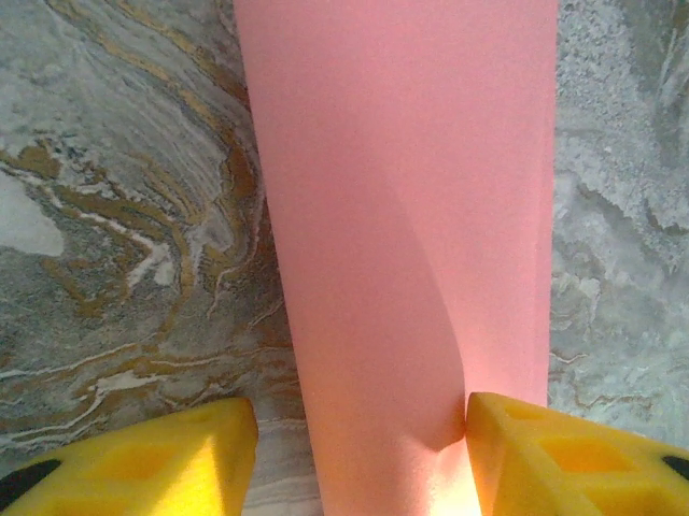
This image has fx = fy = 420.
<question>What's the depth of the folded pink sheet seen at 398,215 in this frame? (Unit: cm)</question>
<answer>8.9 cm</answer>
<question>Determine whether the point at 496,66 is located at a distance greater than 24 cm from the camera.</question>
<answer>no</answer>
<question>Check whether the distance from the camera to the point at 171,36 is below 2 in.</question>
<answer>no</answer>
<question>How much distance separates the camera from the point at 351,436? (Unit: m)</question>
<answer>0.098 m</answer>
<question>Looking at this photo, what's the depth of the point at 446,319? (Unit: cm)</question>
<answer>10.2 cm</answer>
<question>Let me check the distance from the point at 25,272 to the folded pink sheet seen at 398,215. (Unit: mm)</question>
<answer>68 mm</answer>
